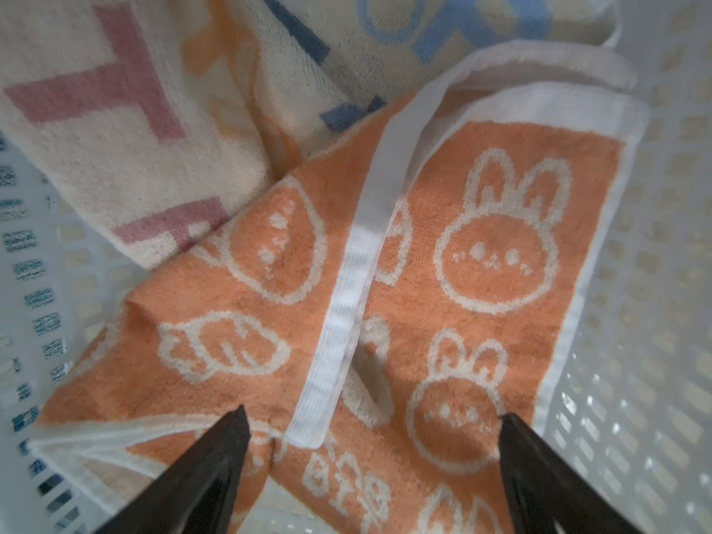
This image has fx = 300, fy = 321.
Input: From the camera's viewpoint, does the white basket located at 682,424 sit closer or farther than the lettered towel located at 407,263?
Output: Closer
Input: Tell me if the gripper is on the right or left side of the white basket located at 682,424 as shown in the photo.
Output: Left
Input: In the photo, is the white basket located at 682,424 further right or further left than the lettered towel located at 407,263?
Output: Right
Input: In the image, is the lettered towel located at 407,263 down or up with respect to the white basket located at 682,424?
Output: Up
